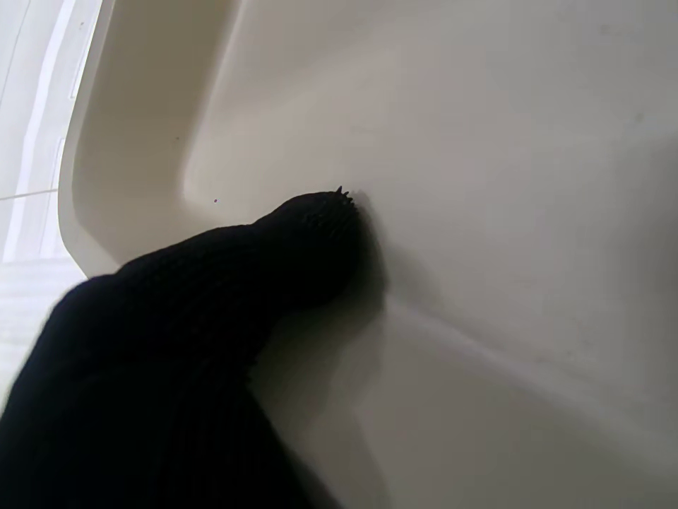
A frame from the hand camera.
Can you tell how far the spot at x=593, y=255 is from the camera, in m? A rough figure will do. Its depth is about 0.09 m.
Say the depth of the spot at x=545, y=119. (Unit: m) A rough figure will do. Around 0.10 m.
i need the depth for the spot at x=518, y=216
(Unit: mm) About 100 mm.
